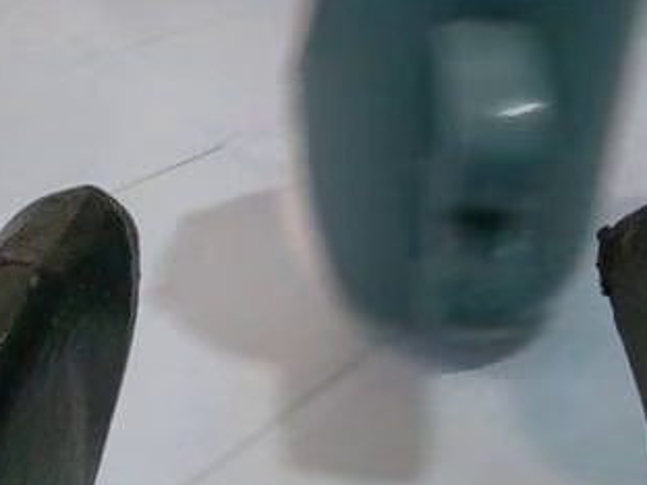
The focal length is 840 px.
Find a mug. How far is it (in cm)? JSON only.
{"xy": [465, 115], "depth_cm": 14.7}
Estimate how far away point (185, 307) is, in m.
0.213
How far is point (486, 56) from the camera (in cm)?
14.6
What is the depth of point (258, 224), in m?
0.248
